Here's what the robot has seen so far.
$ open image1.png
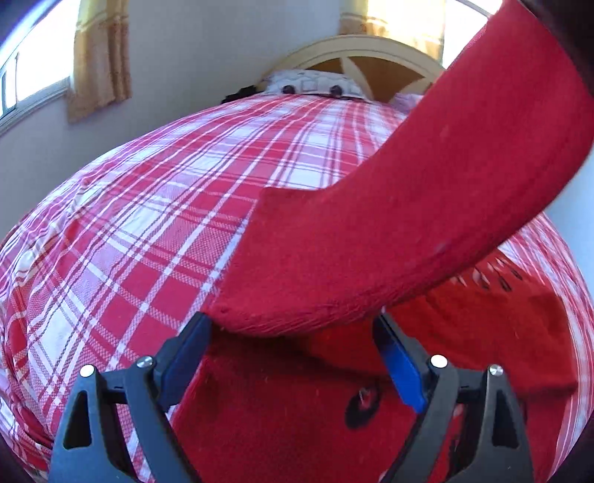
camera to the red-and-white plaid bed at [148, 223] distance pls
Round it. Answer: 8 inches
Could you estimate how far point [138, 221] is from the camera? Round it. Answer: 8 inches
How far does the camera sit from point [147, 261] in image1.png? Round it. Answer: 7 inches
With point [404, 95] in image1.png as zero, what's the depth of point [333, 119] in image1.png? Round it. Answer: -16 inches
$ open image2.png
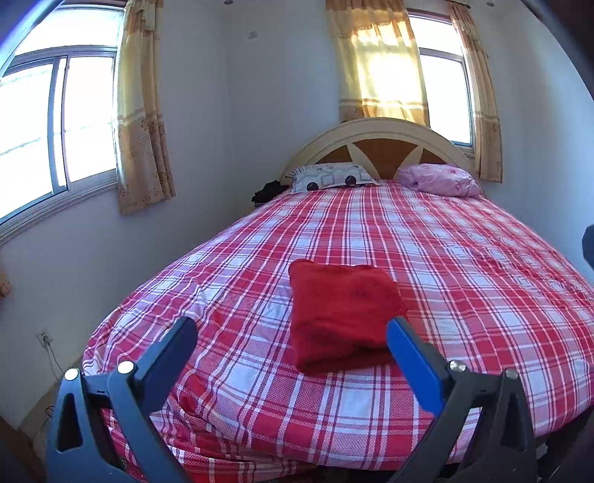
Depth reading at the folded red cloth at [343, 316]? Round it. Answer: 12 inches
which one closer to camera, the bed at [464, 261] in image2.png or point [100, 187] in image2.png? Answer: the bed at [464, 261] in image2.png
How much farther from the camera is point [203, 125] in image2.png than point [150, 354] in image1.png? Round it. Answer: 53 inches
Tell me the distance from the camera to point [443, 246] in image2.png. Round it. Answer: 22 inches
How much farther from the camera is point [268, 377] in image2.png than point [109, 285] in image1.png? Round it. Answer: 5 inches
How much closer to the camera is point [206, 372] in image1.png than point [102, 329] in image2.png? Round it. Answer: 9 inches
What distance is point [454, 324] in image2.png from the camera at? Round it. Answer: 12 inches
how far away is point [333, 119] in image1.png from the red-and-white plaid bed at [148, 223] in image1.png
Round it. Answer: 22 inches
